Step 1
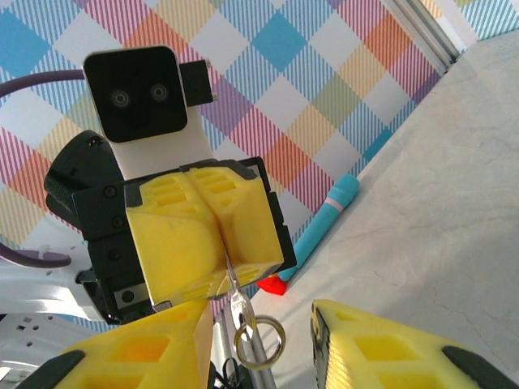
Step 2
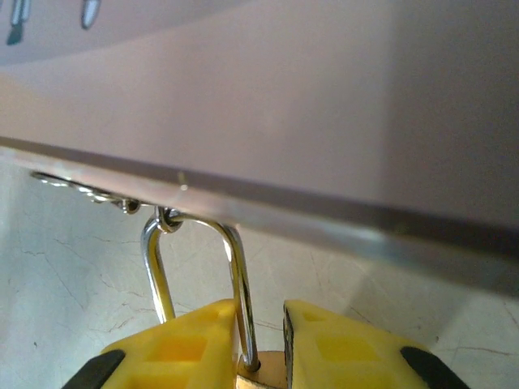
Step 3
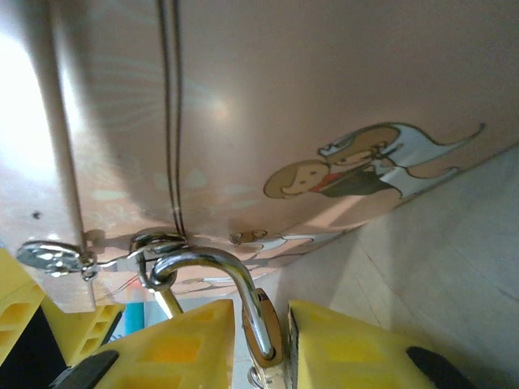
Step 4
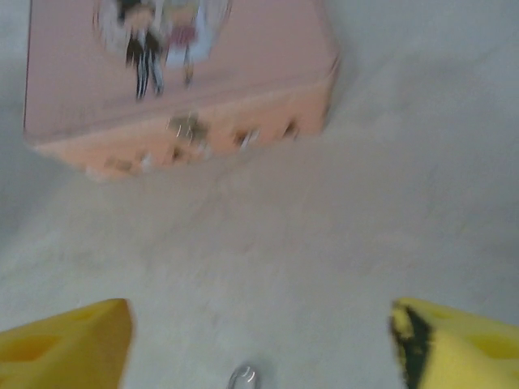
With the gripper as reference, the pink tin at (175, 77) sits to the left.
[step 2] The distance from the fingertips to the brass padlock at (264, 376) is 1.7 centimeters.
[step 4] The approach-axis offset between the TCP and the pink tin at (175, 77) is 18.6 centimeters.
